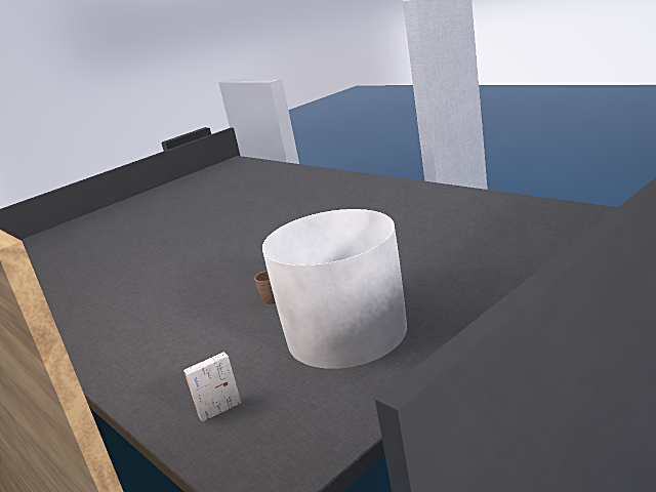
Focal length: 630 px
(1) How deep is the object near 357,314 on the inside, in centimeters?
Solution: 18.7
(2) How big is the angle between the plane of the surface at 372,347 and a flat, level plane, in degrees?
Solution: 87
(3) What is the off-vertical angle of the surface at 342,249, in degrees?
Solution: 1
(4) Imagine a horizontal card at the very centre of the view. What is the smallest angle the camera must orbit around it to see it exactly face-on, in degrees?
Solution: 67
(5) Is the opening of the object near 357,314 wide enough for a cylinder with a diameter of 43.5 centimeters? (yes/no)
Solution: no
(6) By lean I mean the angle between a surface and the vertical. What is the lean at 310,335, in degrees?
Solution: 2
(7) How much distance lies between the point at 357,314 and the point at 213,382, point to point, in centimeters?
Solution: 24.7
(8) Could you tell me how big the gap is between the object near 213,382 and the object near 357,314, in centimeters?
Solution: 12.4
